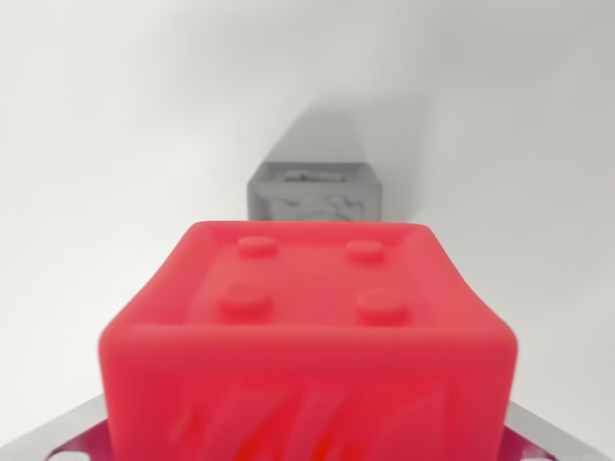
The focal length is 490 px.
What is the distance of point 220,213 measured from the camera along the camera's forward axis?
24.8 cm

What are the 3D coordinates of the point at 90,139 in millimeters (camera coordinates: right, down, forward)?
(-109, -45, 237)

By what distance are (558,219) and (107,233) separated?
230mm

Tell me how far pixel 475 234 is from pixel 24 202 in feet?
0.75

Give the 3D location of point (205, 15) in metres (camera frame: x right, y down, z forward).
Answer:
(-0.050, -0.097, 0.221)

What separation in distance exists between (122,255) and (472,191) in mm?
182

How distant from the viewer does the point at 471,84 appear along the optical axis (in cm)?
22.8

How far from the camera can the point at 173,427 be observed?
69mm

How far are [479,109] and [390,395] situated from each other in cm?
19.4

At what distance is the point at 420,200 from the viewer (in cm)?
24.4

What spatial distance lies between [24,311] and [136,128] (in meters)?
0.12

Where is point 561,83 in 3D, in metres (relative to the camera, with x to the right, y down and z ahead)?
(0.114, -0.069, 0.227)

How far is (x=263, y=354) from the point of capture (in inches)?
2.58

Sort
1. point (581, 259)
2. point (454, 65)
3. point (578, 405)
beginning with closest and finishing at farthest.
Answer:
point (454, 65) → point (581, 259) → point (578, 405)

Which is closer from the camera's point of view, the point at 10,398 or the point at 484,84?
the point at 484,84

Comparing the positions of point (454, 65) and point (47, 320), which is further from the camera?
point (47, 320)

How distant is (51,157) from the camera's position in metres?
0.24

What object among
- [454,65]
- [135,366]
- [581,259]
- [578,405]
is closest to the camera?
[135,366]

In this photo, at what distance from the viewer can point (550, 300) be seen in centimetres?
26.0

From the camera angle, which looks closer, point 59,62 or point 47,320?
point 59,62

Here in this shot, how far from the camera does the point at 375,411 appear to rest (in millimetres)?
68

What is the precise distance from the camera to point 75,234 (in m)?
0.25

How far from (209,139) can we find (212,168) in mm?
14
